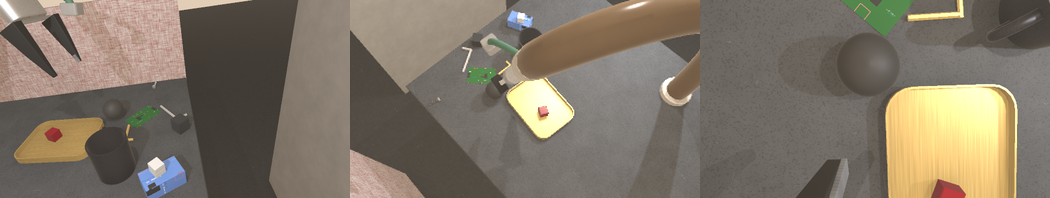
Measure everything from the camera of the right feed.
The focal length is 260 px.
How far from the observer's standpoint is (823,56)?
0.27m

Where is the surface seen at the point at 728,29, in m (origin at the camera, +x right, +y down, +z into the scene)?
(-0.133, -0.064, 0.268)

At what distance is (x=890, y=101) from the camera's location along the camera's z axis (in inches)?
10.12

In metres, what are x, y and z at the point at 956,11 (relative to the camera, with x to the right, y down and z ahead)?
(0.084, -0.088, 0.261)

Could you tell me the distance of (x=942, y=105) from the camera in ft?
0.88

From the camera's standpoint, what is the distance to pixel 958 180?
0.28 metres

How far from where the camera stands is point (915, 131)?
0.27 m

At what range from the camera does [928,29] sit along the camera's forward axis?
0.877 feet

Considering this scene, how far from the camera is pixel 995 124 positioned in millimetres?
271

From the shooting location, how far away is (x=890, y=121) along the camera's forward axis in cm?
27.1

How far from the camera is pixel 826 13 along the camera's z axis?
0.27 meters
